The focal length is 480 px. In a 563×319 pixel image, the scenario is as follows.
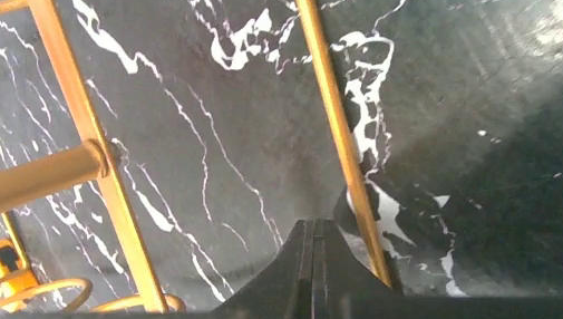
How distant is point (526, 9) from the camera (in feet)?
0.32

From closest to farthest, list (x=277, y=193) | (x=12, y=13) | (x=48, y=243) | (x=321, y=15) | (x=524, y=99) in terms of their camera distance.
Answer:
(x=524, y=99) → (x=321, y=15) → (x=277, y=193) → (x=12, y=13) → (x=48, y=243)

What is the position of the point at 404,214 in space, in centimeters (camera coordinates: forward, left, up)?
(13.5, -3.5, -1.6)

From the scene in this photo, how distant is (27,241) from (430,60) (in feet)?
1.18

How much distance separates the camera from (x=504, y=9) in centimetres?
10.1

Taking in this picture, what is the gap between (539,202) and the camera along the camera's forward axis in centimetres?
10.8

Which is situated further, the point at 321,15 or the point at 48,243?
the point at 48,243

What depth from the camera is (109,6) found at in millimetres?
204

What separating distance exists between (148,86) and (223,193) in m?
0.06

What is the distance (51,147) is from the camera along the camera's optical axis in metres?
0.29

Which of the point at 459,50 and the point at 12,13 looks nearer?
the point at 459,50

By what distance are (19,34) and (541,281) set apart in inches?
10.83

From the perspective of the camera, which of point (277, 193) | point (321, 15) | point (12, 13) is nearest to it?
point (321, 15)

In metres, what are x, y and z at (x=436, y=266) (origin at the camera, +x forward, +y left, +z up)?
(0.133, -0.044, -0.030)

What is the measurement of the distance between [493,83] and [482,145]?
1.5 cm

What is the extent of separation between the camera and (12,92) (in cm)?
30.4

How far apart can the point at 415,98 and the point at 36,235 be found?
0.33 metres

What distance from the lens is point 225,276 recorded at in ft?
0.68

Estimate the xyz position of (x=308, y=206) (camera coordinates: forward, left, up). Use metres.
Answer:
(0.161, -0.009, -0.016)

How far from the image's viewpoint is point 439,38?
4.44 inches

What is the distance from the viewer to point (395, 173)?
133mm

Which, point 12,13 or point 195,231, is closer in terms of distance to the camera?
point 195,231
